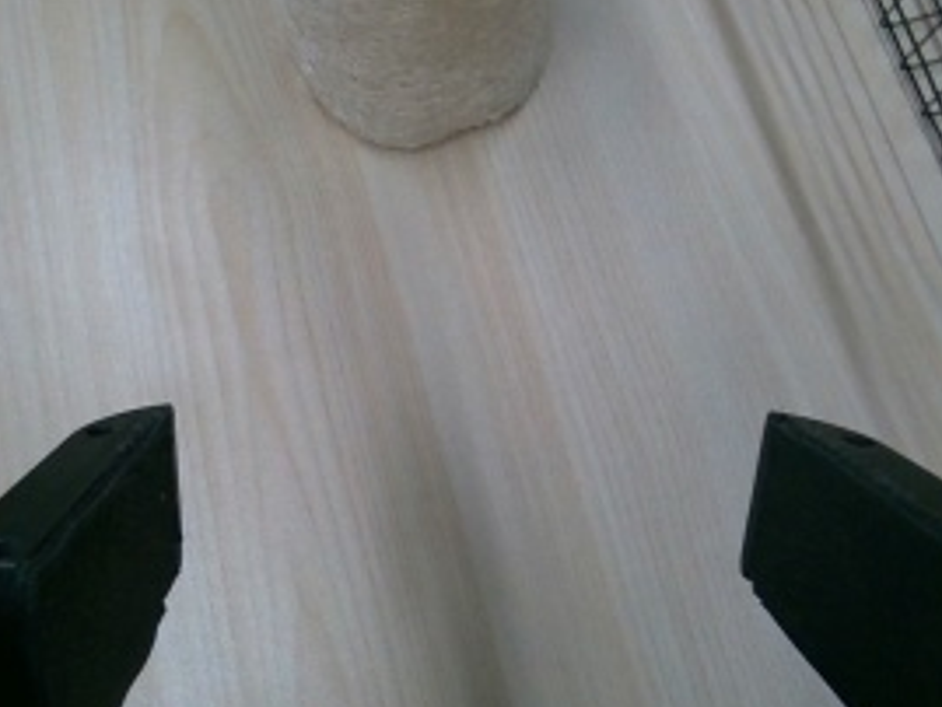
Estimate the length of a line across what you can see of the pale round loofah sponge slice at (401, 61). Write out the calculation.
Actual size ≈ 5.9 cm
Edge pixels: (299, 61), (544, 61)
Apparent size = 544 − 299 = 245 px
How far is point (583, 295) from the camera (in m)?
0.182
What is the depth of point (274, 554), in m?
0.174
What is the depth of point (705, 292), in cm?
18.1
